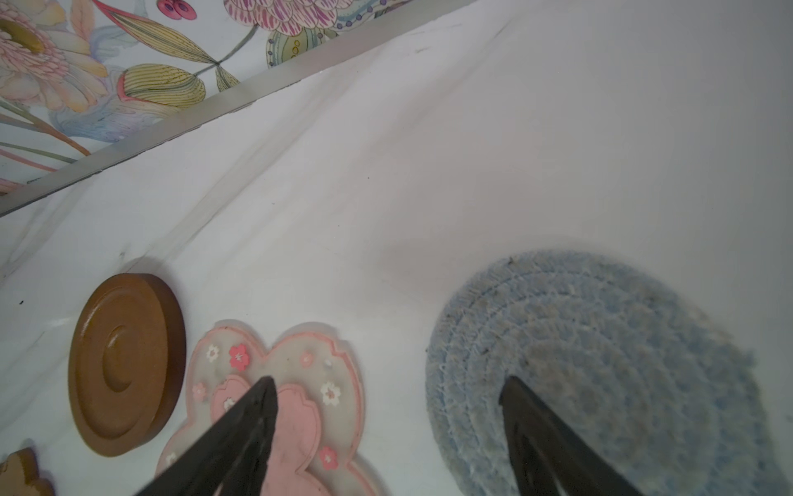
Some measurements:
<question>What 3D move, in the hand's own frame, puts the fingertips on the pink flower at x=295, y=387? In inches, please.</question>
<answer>Left 1.8 in, then down 1.8 in, then forward 1.4 in.</answer>
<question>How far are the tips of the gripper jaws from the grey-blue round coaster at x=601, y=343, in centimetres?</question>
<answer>8.0 cm.</answer>
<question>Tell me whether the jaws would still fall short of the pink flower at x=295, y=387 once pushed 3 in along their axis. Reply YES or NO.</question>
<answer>NO.</answer>
